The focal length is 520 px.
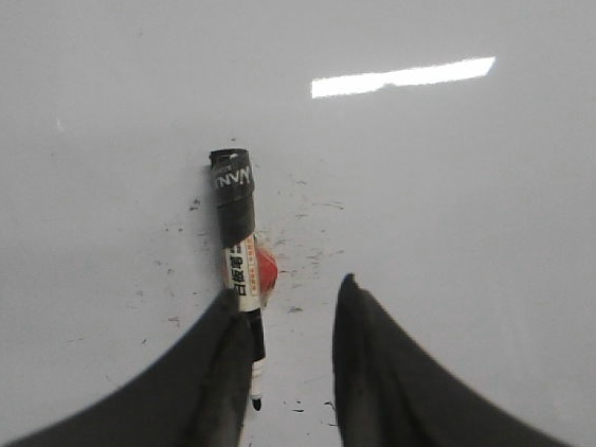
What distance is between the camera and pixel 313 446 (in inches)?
12.45

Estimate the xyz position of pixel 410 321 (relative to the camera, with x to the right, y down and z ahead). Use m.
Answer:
(0.064, 0.056, 0.300)

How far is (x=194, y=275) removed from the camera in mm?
285

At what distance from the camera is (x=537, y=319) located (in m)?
0.303

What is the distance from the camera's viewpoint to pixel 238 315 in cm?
10.8

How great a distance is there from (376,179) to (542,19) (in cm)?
11.5

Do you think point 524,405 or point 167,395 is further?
point 524,405

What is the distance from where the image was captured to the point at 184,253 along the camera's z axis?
11.11 inches

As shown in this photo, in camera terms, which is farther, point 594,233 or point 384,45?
point 594,233

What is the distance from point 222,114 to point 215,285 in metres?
0.093

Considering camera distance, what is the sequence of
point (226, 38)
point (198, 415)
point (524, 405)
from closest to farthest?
point (198, 415), point (226, 38), point (524, 405)

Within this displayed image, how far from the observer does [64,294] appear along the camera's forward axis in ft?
0.937

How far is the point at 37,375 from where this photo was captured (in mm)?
296

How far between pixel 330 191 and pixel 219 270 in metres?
0.075

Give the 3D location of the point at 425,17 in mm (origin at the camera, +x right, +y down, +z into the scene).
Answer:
(64, -104, 261)

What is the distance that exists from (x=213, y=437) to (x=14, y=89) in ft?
0.804

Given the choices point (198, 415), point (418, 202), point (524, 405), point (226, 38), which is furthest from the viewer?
point (524, 405)

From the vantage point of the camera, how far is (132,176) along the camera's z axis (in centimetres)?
27.2

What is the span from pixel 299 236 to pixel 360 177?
46mm

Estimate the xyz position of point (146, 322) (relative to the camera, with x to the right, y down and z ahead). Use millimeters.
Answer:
(-84, 55, 291)

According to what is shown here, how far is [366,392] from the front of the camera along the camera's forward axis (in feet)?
0.286

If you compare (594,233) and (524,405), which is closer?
(594,233)

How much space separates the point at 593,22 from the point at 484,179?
95mm
